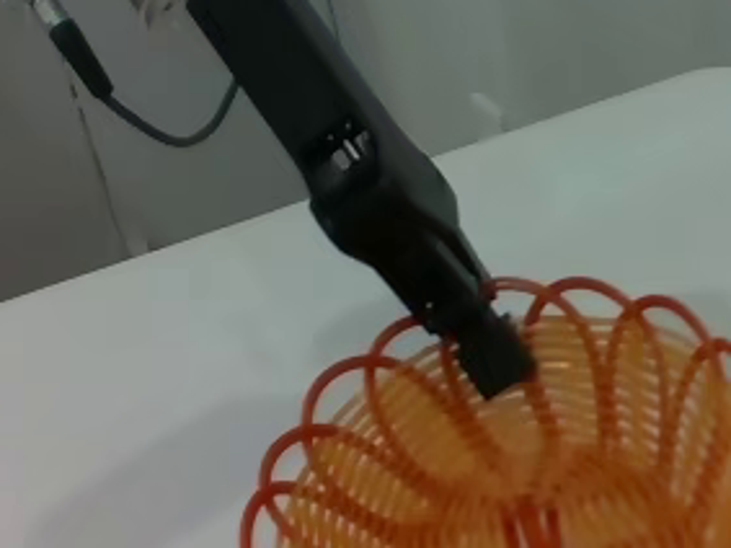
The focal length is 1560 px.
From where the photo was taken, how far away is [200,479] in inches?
24.81

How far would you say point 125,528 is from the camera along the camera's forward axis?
0.611 m

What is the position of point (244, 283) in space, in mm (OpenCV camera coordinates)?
(-59, 4, 779)

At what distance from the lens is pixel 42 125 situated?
205.6 cm

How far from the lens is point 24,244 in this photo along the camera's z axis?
7.030 ft

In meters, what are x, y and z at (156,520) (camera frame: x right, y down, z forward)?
(-0.078, 0.093, 0.612)

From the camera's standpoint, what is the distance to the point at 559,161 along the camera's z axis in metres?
0.838

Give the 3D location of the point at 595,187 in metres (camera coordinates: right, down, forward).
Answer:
(0.118, -0.044, 0.799)

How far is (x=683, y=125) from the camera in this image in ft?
2.786

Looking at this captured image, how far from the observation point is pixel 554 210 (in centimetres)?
78.4

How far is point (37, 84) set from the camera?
2.026m

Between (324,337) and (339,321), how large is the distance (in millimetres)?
14

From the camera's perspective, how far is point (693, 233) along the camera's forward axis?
734 mm
